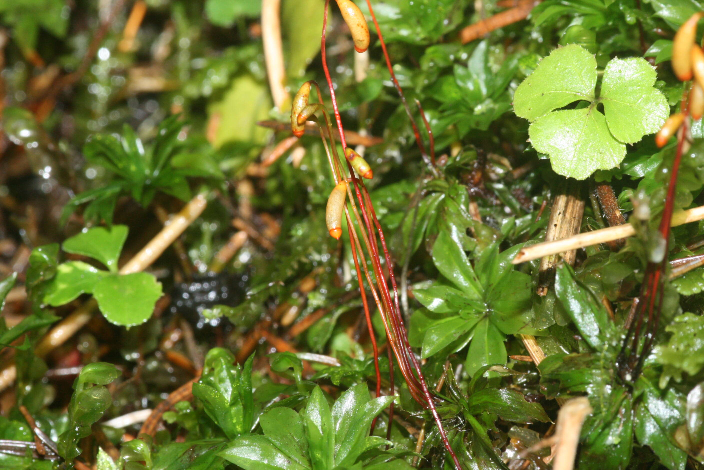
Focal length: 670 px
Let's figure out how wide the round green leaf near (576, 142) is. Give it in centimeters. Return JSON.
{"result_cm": 1}

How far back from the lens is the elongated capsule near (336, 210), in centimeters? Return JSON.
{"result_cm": 7}

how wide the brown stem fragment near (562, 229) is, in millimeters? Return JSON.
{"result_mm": 3}

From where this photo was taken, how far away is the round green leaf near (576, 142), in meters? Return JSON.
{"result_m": 0.07}

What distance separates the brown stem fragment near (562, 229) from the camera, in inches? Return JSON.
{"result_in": 3}

